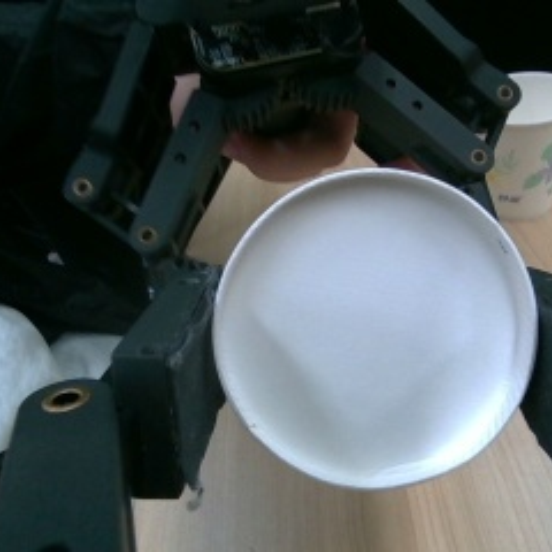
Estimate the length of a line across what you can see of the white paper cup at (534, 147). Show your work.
Actual span ≈ 9.5 cm
Endpoints: (518, 216), (551, 75)
Apparent span = √((551 - 518)² + (216 - 75)²) = 145 px
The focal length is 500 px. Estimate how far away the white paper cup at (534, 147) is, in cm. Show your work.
Depth = focal length × actual span / apparent span = 500 × 9.5 / 145 = 32.8 cm
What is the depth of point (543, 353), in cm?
8.3
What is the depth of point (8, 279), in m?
0.32
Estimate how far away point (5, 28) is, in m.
0.27
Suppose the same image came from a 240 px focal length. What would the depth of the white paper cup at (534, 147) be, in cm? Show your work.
Depth = focal length × actual span / apparent span = 240 × 9.5 / 145 = 15.7 cm
